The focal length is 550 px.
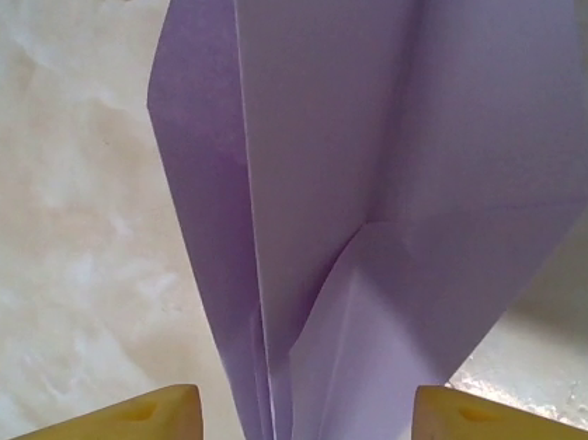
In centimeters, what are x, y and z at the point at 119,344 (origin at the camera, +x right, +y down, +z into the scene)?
(-5.4, 3.8, 17.3)

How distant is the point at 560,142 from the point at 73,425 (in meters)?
0.100

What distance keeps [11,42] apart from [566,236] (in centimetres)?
16.5

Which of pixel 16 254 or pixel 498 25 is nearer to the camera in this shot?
pixel 498 25

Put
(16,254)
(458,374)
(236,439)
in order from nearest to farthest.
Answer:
(458,374), (236,439), (16,254)

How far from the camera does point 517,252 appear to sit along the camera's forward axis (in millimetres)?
115

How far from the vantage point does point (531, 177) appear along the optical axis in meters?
0.112

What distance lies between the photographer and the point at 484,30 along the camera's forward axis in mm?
109

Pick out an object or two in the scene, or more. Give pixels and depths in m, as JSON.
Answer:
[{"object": "plane", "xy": [375, 143], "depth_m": 0.115}]

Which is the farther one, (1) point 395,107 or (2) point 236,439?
(2) point 236,439

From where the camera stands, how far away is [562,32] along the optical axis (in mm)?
105

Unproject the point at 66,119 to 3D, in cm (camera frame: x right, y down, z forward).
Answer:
(-6.8, -3.0, 16.6)

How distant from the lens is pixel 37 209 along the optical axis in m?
0.178

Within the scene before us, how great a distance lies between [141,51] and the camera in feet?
0.492

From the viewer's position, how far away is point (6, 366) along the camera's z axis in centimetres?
19.8

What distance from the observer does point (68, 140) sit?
16.7 cm

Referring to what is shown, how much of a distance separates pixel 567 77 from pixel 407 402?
79mm
